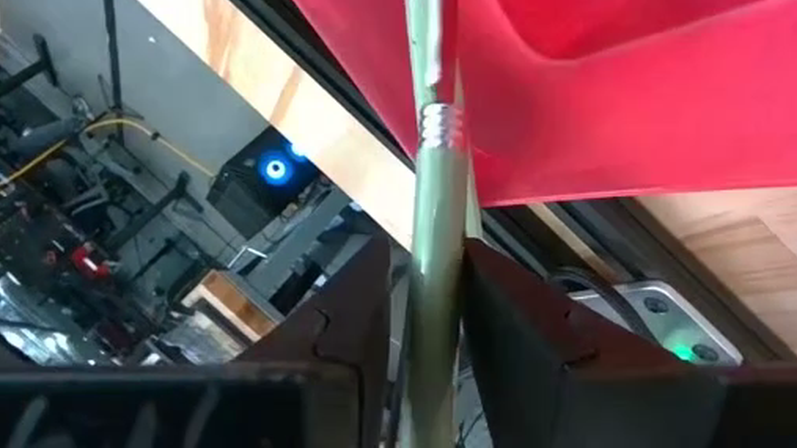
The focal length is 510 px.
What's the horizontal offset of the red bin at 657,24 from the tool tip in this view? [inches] right: 3.0 inches
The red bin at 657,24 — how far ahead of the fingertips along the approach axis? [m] 0.067 metres
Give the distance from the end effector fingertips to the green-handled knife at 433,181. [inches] 1.0 inches
